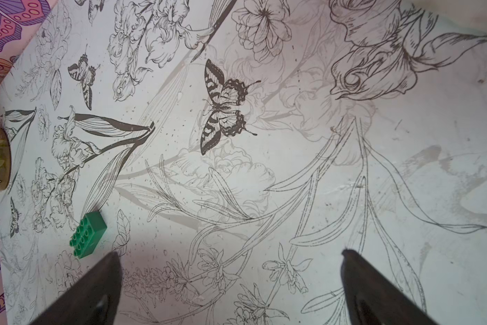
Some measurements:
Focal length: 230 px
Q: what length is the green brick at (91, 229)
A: roughly 6.8 cm
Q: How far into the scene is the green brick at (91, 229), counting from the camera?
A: roughly 33.1 cm
